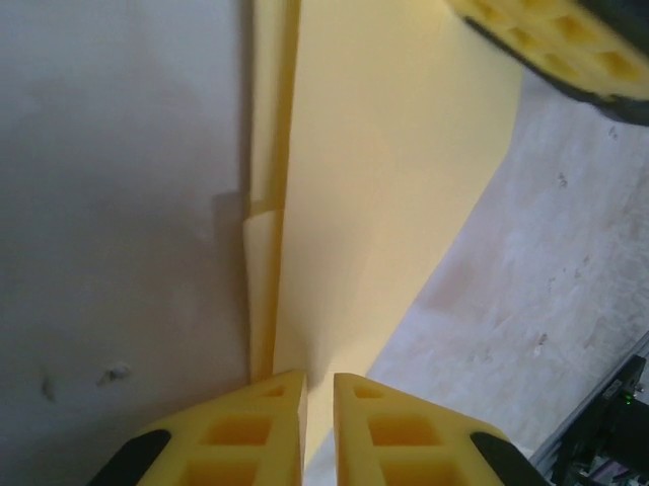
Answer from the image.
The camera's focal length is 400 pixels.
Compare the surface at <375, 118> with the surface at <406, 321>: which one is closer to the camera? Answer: the surface at <375, 118>
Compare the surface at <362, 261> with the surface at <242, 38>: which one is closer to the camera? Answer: the surface at <242, 38>
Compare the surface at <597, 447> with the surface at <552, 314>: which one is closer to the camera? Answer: the surface at <552, 314>
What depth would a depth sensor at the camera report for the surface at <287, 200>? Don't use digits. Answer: eight centimetres
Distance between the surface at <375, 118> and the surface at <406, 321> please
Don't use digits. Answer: six centimetres
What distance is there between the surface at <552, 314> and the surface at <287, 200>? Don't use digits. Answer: nineteen centimetres
